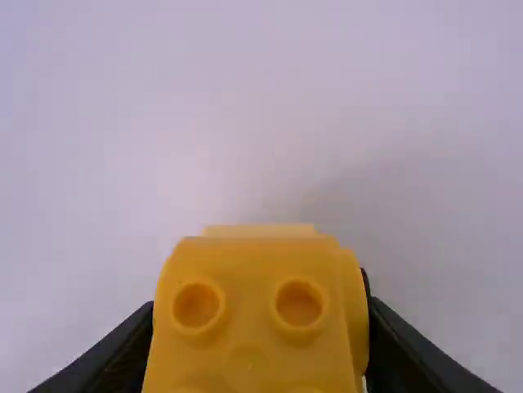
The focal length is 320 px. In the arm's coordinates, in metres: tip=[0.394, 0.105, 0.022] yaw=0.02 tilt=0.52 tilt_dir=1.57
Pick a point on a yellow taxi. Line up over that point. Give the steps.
Yellow taxi: at (245, 364)
Going straight down, the gripper lands at: (264, 317)
Error right in the picture ≈ -0.003 m
Error up in the picture ≈ 0.001 m
Picture right, in the arm's axes = (cos(yaw), sin(yaw)) = (cos(0.02), sin(0.02)) = (1.000, 0.020)
Picture up, in the arm's axes = (-sin(yaw), cos(yaw)) = (-0.020, 1.000)
Move = error right × picture right + error up × picture up = -0.003 × (1.000, 0.020) + 0.001 × (-0.020, 1.000) = (-0.003, 0.001) m
New position = tip + move = (0.394, 0.105) + (-0.003, 0.001) = (0.391, 0.106) m
Distance to move = √((-0.003)² + 0.001²) = 0.003 m
Already lined up (within 0.02 m)? 0.003 < 0.02, so yes
